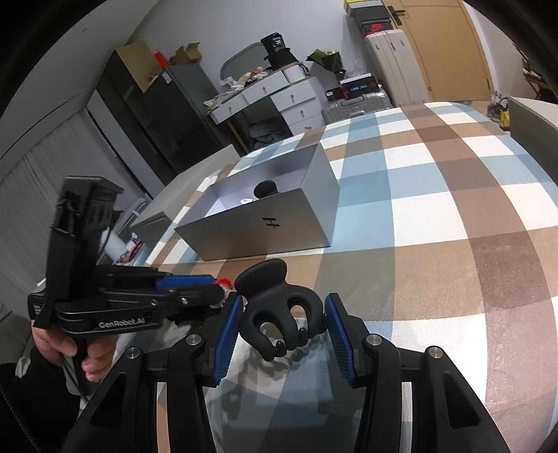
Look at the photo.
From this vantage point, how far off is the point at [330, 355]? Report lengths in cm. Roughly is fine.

12 cm

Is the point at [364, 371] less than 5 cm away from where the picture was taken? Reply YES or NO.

NO

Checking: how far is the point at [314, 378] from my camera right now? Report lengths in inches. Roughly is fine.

5 in

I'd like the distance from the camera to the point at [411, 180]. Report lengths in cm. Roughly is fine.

20 cm

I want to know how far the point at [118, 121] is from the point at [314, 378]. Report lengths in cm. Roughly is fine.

334 cm

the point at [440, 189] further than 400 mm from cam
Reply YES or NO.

NO

